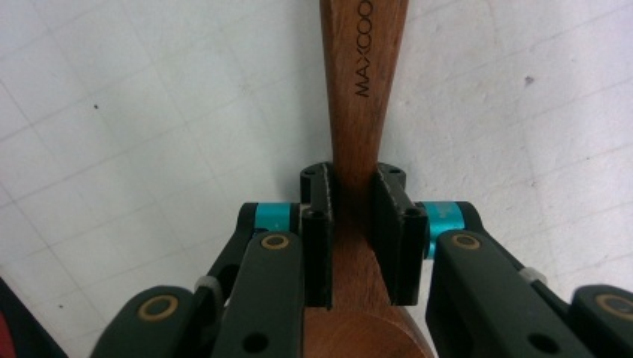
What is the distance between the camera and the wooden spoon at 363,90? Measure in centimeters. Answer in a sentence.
Judging by eye, the wooden spoon at 363,90 is 7.5cm from the camera.

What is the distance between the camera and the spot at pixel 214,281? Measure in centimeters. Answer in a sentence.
Judging by eye, the spot at pixel 214,281 is 6.4cm from the camera.

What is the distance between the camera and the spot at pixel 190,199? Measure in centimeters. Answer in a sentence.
Judging by eye, the spot at pixel 190,199 is 11.0cm from the camera.

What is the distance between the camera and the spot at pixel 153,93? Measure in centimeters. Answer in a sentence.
Judging by eye, the spot at pixel 153,93 is 10.0cm from the camera.

